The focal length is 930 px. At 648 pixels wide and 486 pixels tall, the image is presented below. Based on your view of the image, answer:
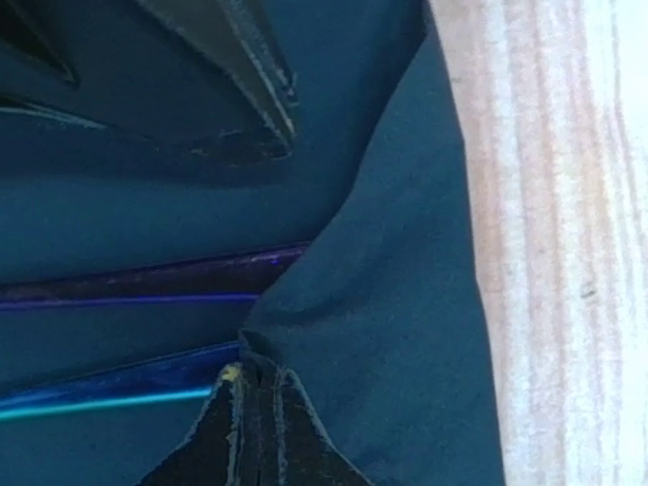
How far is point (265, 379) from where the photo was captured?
0.136 m

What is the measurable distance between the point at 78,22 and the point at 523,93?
0.090 metres

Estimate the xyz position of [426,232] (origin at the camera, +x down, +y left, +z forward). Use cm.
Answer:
(-0.2, -1.9, 17.6)

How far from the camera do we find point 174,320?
179 millimetres

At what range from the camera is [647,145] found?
175 mm

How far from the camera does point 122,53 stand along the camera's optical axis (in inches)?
4.72

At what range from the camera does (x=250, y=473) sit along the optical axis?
9.8 cm

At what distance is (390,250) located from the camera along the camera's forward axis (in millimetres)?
175

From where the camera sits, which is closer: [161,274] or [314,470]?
[314,470]

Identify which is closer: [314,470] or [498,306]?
[314,470]

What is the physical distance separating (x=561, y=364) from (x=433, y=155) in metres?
0.047

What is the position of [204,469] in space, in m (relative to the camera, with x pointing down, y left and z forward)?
(0.024, 0.013, 0.097)

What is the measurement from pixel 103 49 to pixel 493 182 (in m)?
0.084

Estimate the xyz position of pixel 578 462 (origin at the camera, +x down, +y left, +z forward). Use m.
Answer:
(0.042, -0.049, 0.181)

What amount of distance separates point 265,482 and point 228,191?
0.089 m

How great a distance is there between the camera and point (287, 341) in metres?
0.175

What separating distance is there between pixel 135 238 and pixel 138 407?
0.110 feet

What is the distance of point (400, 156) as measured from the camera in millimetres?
174

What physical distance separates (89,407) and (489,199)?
8.8 centimetres

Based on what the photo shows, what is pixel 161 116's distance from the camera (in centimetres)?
13.4

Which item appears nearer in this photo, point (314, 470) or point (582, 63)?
point (314, 470)
